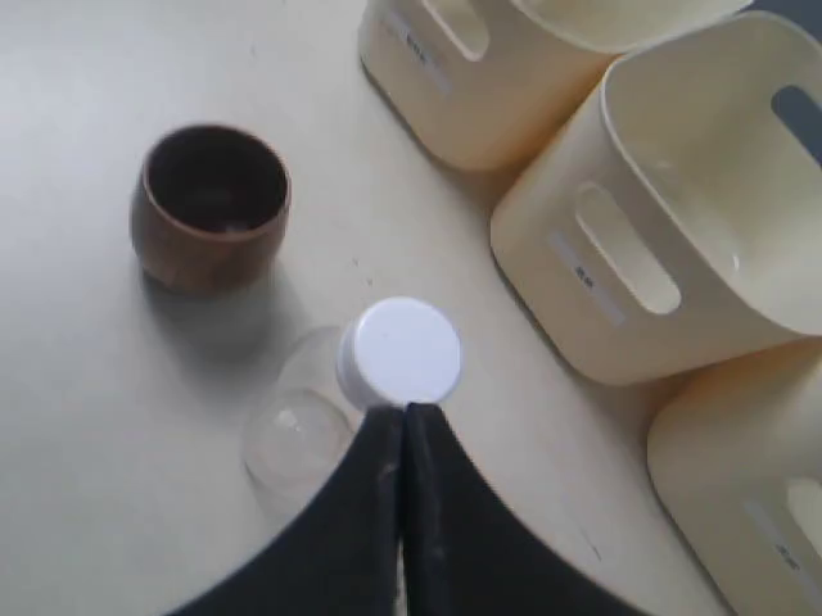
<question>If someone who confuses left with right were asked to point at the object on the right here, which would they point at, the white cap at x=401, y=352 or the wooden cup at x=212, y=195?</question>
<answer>The wooden cup.</answer>
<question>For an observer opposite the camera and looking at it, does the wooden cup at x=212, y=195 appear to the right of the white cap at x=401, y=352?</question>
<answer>Yes.</answer>
